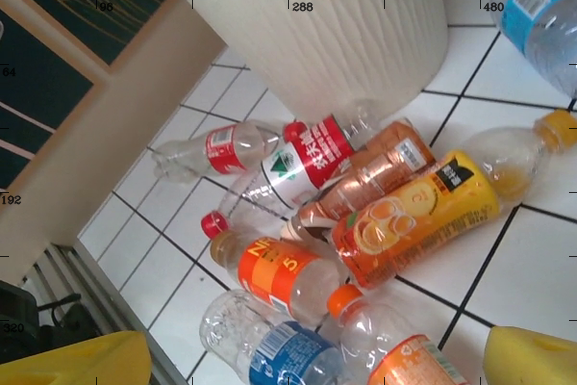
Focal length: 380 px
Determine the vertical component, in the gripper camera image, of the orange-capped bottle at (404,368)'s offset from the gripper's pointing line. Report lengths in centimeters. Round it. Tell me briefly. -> Approximately 12 centimeters down.
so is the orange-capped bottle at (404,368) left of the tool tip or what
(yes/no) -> No.
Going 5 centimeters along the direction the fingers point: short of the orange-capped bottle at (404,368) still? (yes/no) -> Yes.
